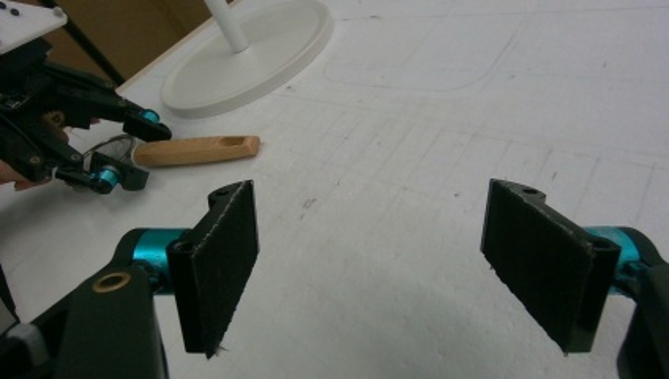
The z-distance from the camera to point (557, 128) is 17.6 cm.
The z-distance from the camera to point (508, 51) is 23.2 cm.
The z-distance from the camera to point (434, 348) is 13.0 cm.
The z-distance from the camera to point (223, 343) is 16.3 cm.
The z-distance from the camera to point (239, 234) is 9.2 cm.
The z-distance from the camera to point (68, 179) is 24.5 cm.
